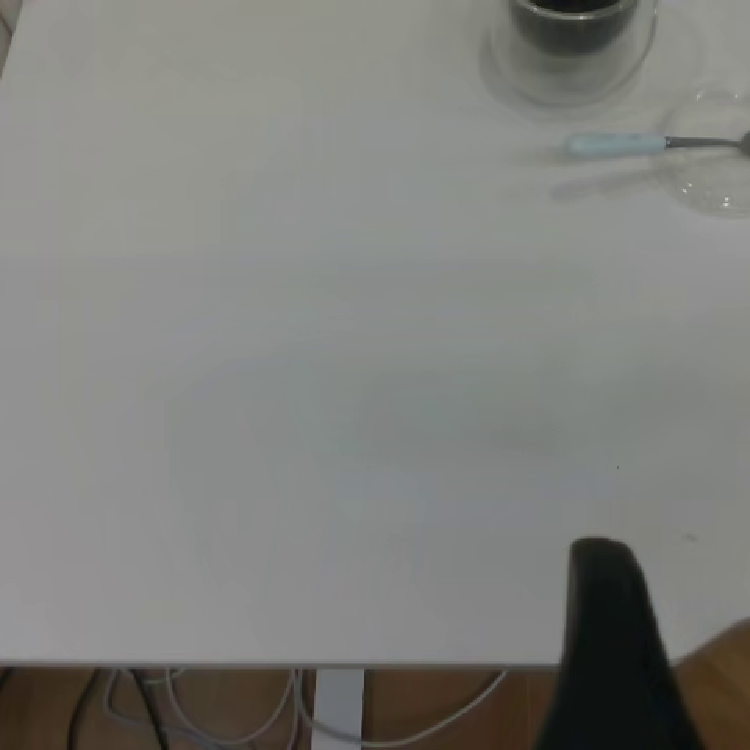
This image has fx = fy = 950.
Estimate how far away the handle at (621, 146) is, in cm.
55.0
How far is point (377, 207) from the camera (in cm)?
55.9
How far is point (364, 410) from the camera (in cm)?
50.2
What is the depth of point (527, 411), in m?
0.50
